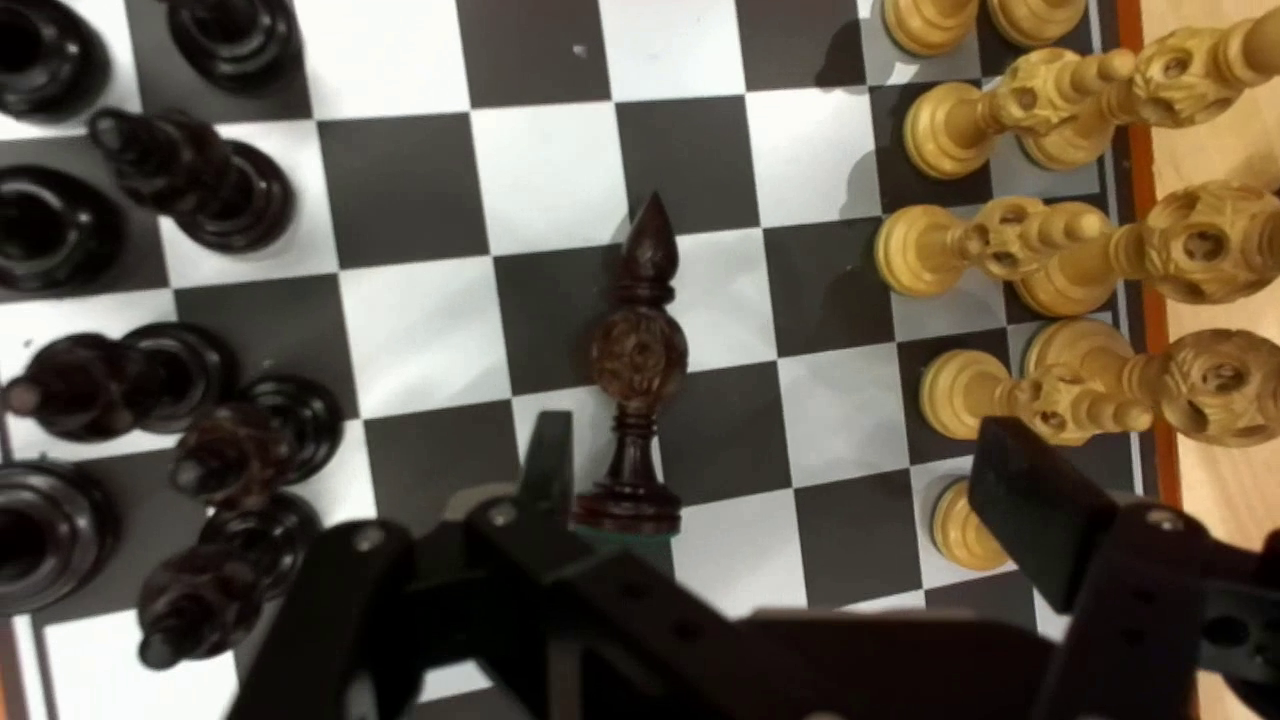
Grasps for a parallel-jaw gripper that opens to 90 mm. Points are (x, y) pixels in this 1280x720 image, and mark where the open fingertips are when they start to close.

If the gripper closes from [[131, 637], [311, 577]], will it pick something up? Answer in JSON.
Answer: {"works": true}

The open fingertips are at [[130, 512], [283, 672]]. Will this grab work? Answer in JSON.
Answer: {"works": true}

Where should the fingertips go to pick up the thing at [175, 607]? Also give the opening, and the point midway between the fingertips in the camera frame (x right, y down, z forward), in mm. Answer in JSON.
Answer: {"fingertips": [[131, 557], [302, 608]], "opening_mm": 35, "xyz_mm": [-88, 47, 154]}

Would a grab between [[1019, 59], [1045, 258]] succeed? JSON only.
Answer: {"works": false, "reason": "blocked"}

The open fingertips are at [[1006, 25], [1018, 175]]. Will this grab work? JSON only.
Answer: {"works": true}

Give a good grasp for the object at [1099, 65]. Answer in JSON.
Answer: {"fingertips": [[993, 18], [1051, 178]]}

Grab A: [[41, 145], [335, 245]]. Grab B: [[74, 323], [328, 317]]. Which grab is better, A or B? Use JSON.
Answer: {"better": "A", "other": "misses"}

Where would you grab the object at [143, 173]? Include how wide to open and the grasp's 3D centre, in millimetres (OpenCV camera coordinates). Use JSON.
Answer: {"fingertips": [[176, 256], [225, 99]], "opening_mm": 34, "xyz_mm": [-91, -38, 152]}

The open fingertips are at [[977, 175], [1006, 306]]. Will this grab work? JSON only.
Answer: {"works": true}

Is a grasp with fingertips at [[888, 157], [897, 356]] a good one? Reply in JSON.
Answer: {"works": false, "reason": "misses"}

